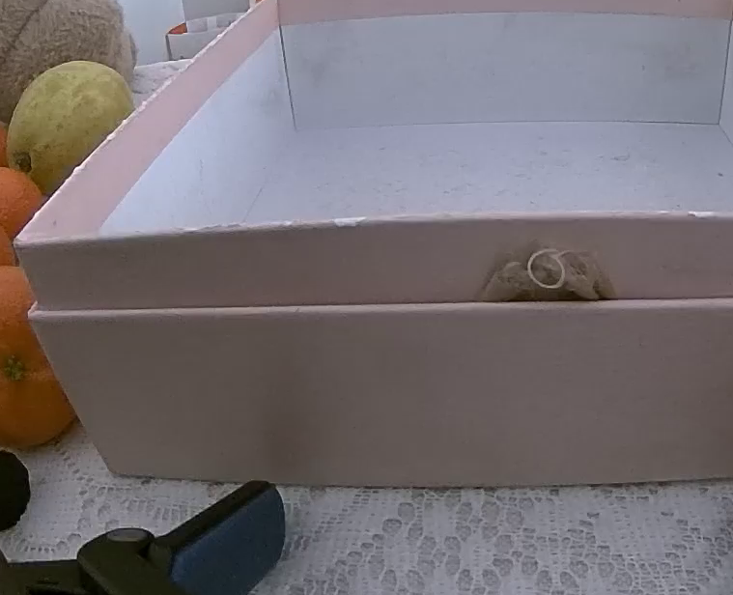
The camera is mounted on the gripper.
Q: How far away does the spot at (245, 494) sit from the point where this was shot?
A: about 0.12 m
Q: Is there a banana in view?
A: No, there is no banana in view.
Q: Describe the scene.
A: An open pink box with a pale interior sits on a white lace cloth. Orange fruits and a yellowish-green fruit are to its left, with a fuzzy beige object behind them. A black and blue gripper finger reaches in at the bottom left.
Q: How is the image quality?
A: The image is a little soft and grainy, with dull, muted lighting.
